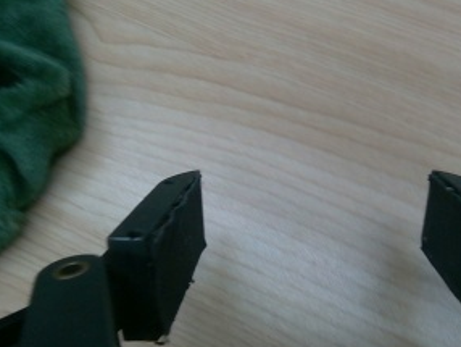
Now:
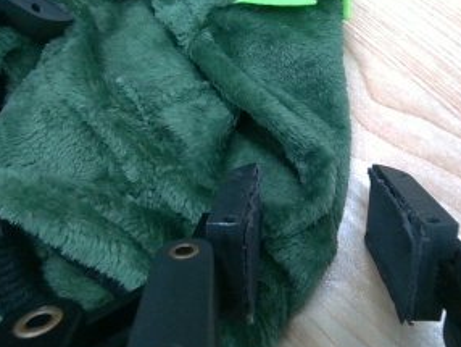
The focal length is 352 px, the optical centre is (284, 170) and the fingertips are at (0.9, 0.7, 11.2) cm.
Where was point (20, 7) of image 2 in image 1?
out of view
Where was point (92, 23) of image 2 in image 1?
out of view
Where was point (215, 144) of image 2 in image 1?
out of view
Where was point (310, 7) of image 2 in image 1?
out of view
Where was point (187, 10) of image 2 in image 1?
out of view
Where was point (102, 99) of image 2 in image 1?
out of view
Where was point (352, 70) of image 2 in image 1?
[83, 25]
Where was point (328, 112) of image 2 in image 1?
[58, 52]
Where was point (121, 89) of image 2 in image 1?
out of view
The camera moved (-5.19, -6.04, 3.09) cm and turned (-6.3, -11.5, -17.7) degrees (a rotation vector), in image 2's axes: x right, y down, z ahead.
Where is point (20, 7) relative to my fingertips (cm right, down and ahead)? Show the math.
In image 1: out of view, so can't triangulate
Depth ≈ 11.1 cm
Right of the camera = (x - centre x) × depth / focal length = (20 - 284) × 11.1 / 352 = -8.3 cm
Down from the camera = (y - centre y) × depth / focal length = (7 - 170) × 11.1 / 352 = -5.1 cm
From the fingertips = (right, down, depth) - fingertips = (-8.3, -5.1, 11.1) - (0.9, 0.7, 11.2) = (-9.2, -5.8, -0.1) cm
Between the fingers? no
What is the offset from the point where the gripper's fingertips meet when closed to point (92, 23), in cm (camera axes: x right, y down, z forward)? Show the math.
In image 1: out of view, so can't triangulate
Depth ≈ 12.6 cm
Right of the camera = (x - centre x) × depth / focal length = (92 - 284) × 12.6 / 352 = -6.9 cm
Down from the camera = (y - centre y) × depth / focal length = (23 - 170) × 12.6 / 352 = -5.3 cm
From the fingertips = (right, down, depth) - fingertips = (-6.9, -5.3, 12.6) - (0.9, 0.7, 11.2) = (-7.8, -6.0, 1.4) cm
Between the fingers? no
